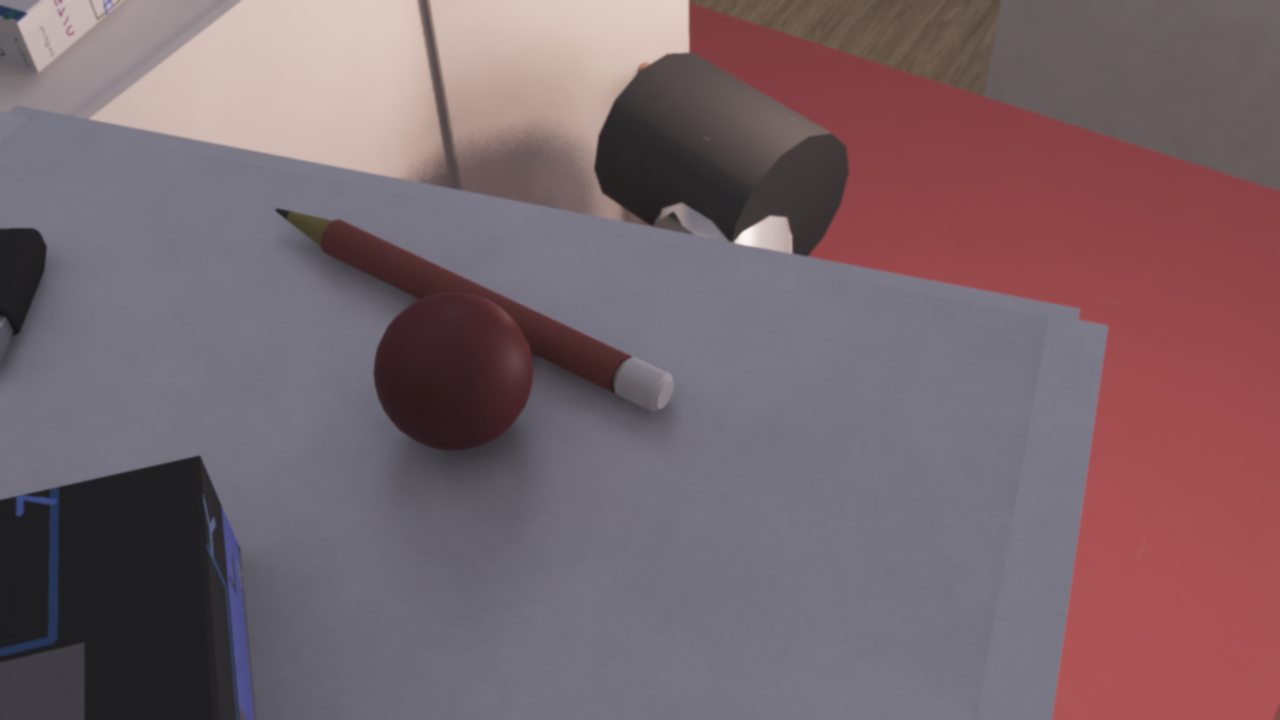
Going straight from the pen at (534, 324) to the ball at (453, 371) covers 3.3 centimeters.
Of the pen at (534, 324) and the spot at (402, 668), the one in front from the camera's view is the spot at (402, 668).
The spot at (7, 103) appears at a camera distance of 62.0 centimeters.
